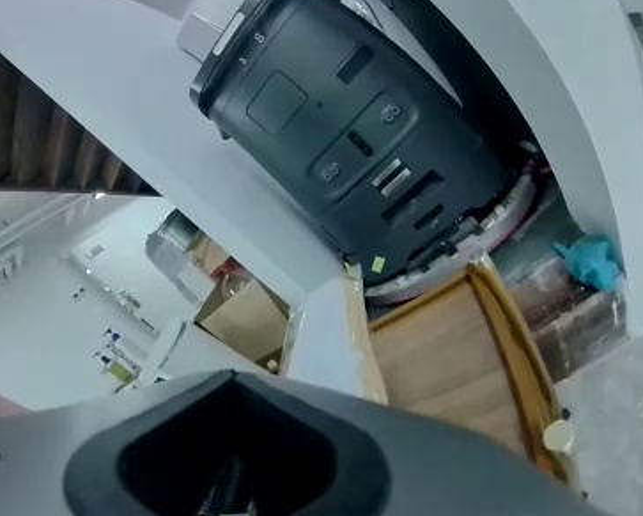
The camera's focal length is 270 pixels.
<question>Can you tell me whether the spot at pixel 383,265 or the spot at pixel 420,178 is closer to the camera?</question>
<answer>The spot at pixel 420,178</answer>
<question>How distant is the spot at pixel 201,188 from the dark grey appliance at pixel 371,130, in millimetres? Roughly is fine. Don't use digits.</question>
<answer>Five hundred thirty millimetres</answer>
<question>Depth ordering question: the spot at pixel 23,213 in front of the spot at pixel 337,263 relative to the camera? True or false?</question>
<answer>False</answer>
